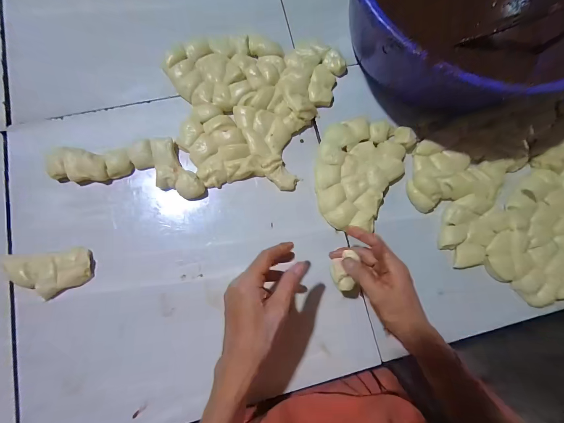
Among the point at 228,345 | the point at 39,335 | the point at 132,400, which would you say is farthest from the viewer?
the point at 132,400

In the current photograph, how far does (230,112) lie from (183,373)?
1.522 ft

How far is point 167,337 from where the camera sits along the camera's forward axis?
0.441 metres

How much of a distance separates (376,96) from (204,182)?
34.7 centimetres

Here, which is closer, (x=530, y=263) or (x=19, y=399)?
(x=19, y=399)

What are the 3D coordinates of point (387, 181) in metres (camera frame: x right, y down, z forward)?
(0.172, -0.048, 0.411)

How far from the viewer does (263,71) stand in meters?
0.433

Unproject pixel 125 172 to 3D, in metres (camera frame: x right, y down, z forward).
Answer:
(-0.248, -0.062, 0.400)

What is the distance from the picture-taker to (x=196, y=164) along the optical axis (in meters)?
0.405

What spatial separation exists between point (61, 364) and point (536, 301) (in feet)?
2.365

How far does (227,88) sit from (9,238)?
403 millimetres

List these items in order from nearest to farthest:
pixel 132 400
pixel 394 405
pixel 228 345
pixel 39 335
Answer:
pixel 228 345 < pixel 394 405 < pixel 39 335 < pixel 132 400

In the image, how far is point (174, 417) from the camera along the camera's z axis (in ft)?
1.373

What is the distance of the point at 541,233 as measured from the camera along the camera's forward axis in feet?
1.343

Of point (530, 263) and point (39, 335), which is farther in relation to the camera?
point (530, 263)

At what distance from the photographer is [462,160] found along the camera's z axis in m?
0.423

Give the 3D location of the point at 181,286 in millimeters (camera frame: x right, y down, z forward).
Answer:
(-183, 137, 461)

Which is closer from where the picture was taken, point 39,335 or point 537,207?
point 39,335

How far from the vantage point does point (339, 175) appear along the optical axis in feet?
1.348

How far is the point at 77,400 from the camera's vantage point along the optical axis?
0.358 metres

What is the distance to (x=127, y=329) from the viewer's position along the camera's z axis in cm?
40.4

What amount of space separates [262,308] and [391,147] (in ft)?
1.084

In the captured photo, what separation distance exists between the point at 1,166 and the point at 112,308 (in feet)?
0.929
